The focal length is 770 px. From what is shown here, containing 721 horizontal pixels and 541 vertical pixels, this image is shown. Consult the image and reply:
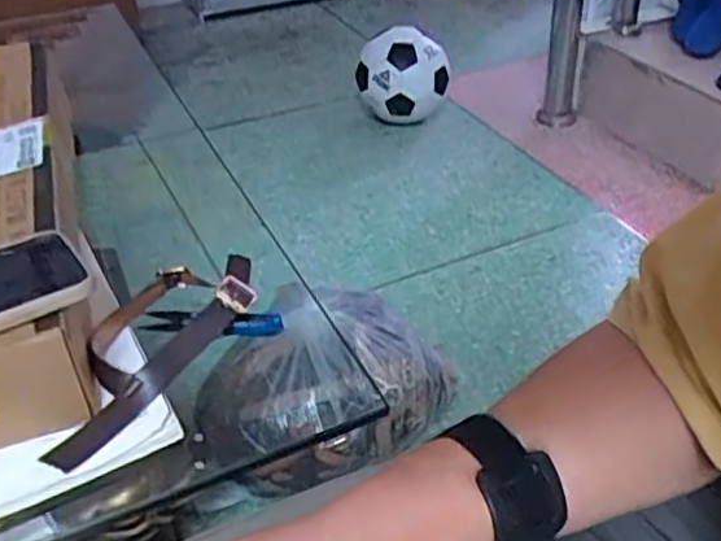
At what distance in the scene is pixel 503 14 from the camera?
8.138 feet

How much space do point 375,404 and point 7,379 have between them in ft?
1.616

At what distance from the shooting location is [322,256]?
4.702 ft

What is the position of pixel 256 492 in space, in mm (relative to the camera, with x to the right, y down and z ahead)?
(-124, 268, 937)

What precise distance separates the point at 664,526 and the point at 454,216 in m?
1.125

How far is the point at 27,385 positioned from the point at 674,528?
35.7 cm

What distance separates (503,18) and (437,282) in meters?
1.472

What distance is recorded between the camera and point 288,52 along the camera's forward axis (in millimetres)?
2527

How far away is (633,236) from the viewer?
140.1 cm

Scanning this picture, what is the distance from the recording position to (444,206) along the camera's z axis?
1505 mm

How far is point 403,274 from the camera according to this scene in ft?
4.340

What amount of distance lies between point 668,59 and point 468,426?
4.881 feet

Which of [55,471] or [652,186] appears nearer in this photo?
[55,471]

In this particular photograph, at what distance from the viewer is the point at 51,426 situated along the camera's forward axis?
1.531ft

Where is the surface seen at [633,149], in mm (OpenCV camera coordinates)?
(592, -261, 1631)

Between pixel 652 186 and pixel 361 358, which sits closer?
pixel 361 358

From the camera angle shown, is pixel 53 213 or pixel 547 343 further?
pixel 547 343

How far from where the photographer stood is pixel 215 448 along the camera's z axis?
0.862 m

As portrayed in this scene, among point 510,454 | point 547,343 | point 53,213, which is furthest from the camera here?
point 547,343

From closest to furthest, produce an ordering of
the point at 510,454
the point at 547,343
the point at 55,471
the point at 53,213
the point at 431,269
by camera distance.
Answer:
the point at 510,454, the point at 55,471, the point at 53,213, the point at 547,343, the point at 431,269

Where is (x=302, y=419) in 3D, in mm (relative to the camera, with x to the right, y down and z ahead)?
(-62, 165, 857)

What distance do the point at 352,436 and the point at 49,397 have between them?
50.5 cm

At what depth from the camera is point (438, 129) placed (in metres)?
1.776
